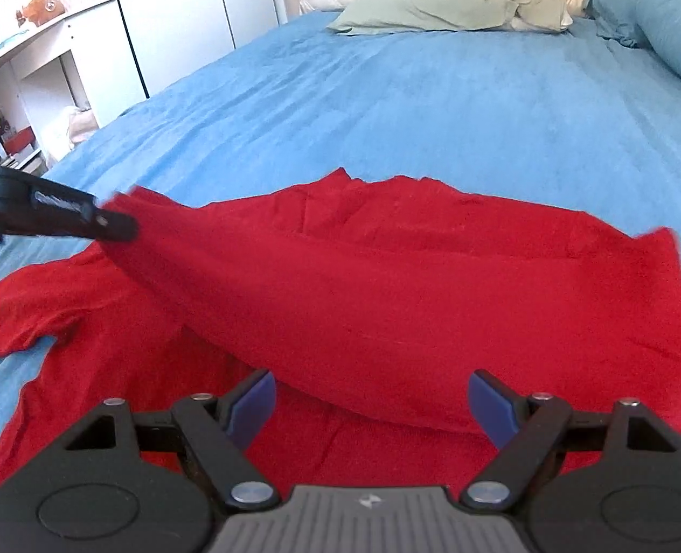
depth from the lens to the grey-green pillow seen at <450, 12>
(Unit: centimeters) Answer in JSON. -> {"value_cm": 86.8}
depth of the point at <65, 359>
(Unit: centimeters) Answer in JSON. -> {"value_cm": 27.0}
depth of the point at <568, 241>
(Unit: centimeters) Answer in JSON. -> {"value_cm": 25.8}
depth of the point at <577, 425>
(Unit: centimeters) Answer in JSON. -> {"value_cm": 7.6}
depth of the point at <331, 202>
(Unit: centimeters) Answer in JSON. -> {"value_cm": 34.3}
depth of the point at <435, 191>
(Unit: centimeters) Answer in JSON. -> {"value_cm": 33.0}
